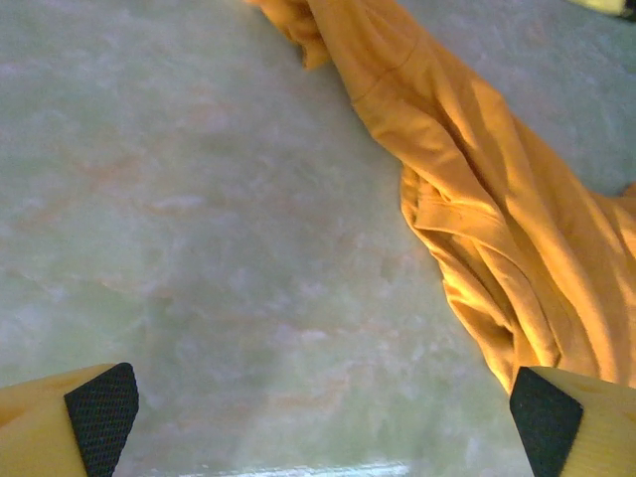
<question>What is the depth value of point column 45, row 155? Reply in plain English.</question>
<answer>The camera is separated from point column 45, row 155 by 22.6 centimeters.</answer>
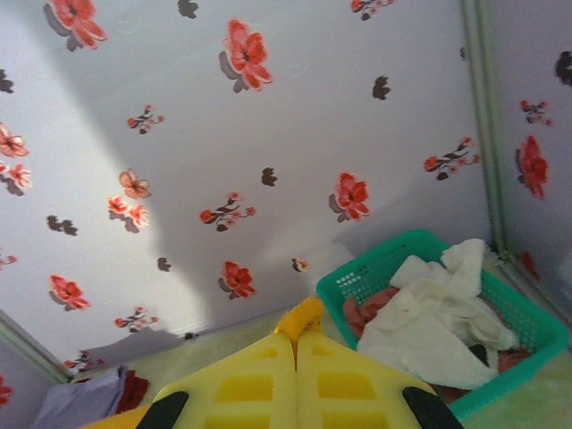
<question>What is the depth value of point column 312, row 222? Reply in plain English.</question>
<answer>The camera is separated from point column 312, row 222 by 76.0 centimeters.</answer>
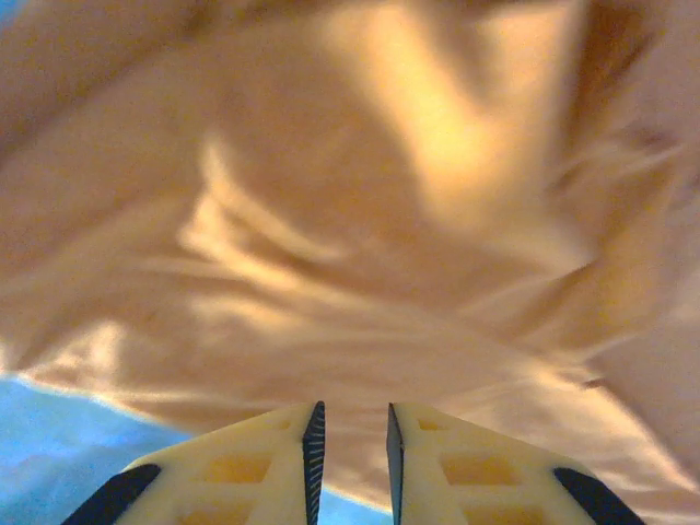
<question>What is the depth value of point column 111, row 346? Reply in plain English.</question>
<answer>The camera is separated from point column 111, row 346 by 14.4 centimeters.</answer>
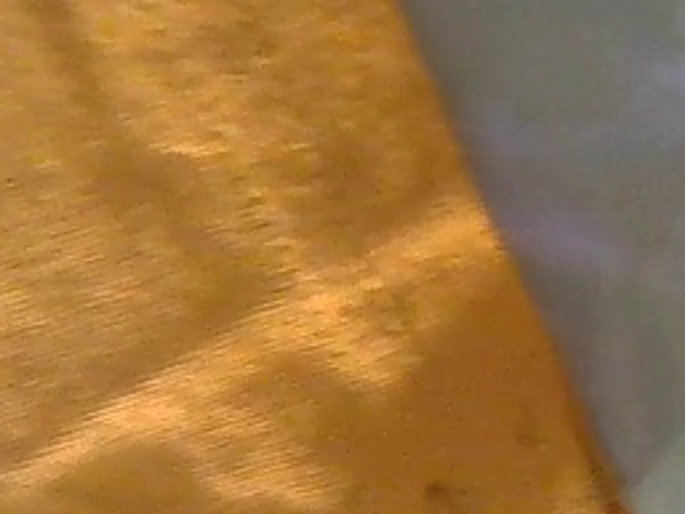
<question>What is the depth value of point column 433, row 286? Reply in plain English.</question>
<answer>The camera is separated from point column 433, row 286 by 10.4 centimeters.</answer>
